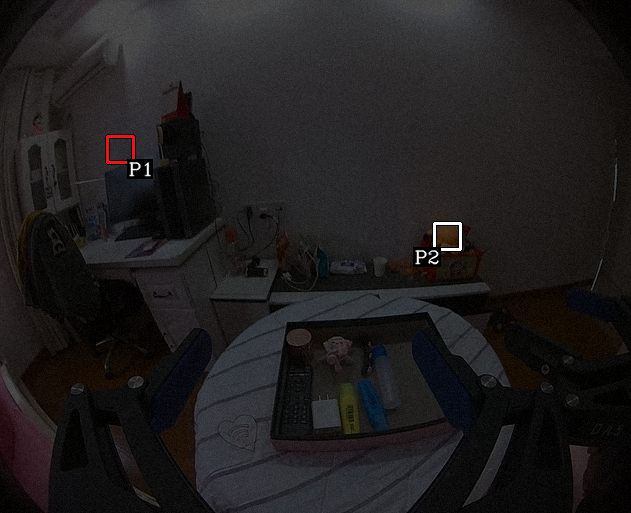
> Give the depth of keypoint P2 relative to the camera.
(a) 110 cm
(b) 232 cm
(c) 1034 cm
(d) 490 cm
(a) 110 cm
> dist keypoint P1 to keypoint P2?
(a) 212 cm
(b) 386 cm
(a) 212 cm
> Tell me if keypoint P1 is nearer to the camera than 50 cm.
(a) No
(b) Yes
(a) No
